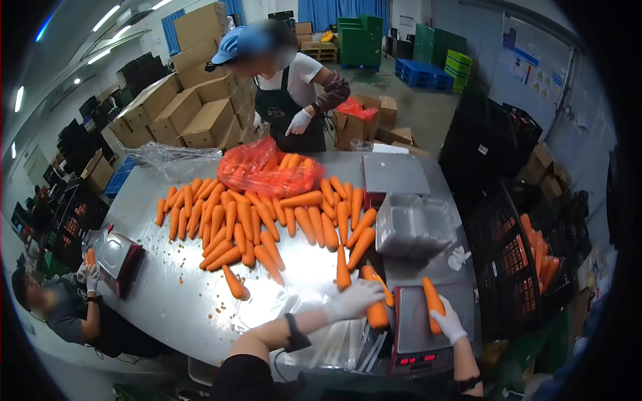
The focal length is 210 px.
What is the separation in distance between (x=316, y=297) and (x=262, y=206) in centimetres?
44.5

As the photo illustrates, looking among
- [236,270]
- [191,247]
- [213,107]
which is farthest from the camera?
[213,107]

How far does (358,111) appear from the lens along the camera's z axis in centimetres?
199.8

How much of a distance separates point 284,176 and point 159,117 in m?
1.010

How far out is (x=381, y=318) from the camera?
410mm

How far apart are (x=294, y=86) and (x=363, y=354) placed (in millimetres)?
1118

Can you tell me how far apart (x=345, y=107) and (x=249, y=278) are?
1.841 m

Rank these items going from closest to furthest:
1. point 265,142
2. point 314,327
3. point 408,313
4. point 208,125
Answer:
point 314,327 < point 408,313 < point 265,142 < point 208,125

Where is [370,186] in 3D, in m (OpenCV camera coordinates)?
(0.249, -0.049, 0.827)

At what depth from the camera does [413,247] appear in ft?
2.039

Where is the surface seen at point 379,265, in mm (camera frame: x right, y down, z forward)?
(263, 255, 721)

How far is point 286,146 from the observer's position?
1111 millimetres

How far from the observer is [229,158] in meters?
0.975

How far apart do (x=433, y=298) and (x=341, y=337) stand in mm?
321

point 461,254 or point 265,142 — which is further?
point 265,142

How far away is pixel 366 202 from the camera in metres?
0.850

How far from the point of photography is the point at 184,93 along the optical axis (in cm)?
126.3

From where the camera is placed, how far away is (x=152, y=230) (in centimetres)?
89.7

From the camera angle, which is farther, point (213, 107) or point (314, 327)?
point (213, 107)

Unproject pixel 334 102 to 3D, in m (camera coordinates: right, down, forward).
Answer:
(0.112, -0.442, 0.871)

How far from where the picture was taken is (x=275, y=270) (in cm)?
73.5

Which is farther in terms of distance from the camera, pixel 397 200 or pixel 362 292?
pixel 397 200

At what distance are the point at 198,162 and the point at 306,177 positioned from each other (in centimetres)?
75.0
